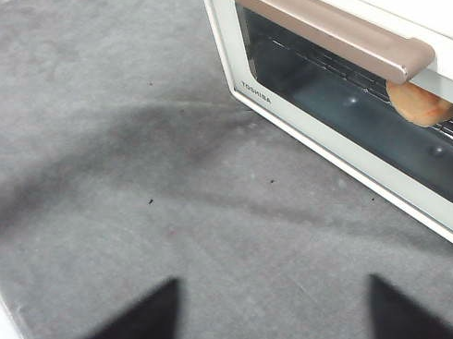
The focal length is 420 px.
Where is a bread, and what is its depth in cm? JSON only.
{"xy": [416, 104], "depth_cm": 30.4}
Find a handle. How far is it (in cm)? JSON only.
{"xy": [393, 56], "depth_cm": 21.9}
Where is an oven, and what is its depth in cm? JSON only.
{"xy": [305, 28], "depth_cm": 25.8}
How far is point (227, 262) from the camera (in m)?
0.375
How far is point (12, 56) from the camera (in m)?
0.586
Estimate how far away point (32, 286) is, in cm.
38.4
